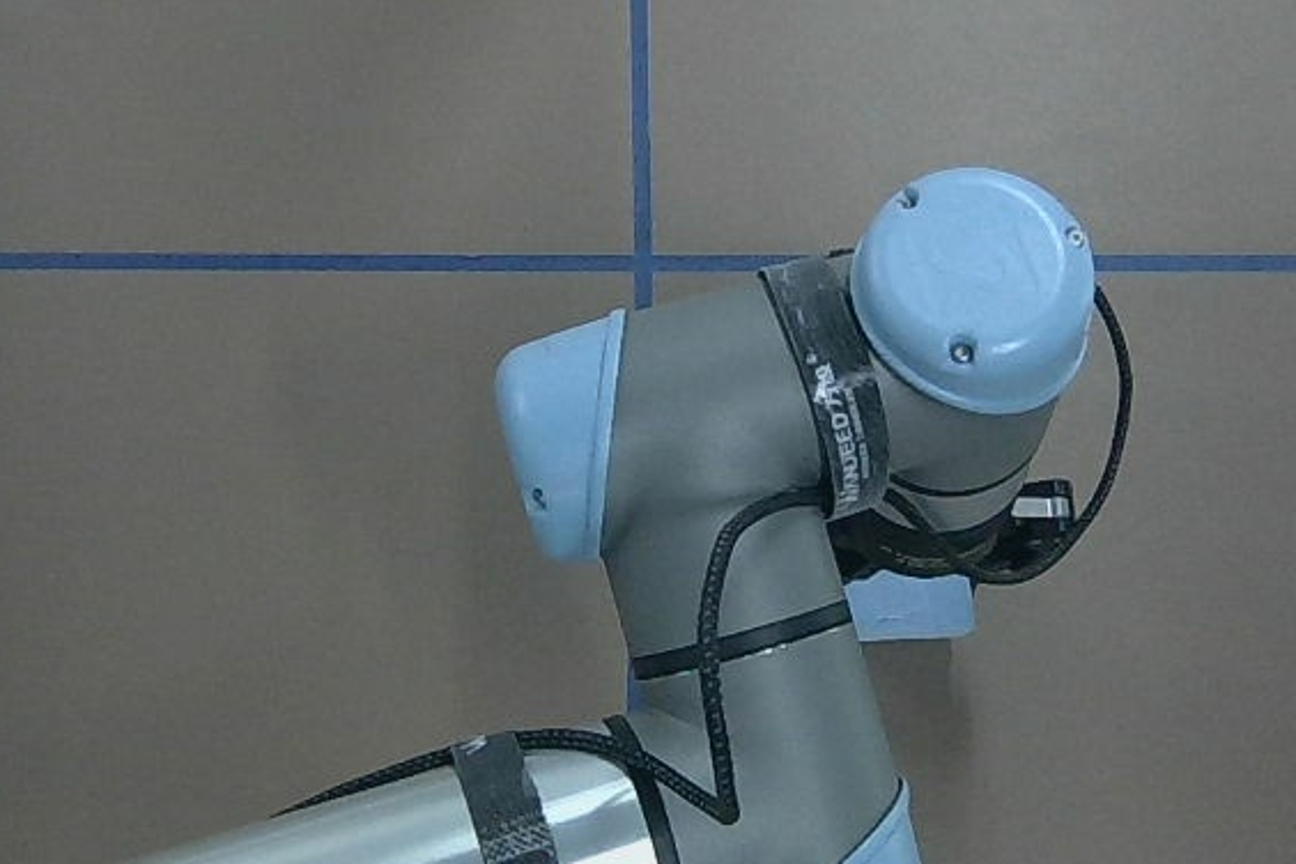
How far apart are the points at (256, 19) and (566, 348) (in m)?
0.534
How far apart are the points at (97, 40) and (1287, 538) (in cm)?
72.9
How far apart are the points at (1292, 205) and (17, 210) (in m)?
0.722
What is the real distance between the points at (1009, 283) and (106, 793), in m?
0.533
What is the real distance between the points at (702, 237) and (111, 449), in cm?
34.1
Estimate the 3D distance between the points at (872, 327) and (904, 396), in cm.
2.5
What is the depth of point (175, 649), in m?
0.821
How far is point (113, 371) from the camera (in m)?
0.871
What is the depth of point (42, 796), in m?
0.791
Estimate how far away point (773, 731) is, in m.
0.499
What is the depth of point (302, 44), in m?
0.945
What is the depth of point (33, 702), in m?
0.806
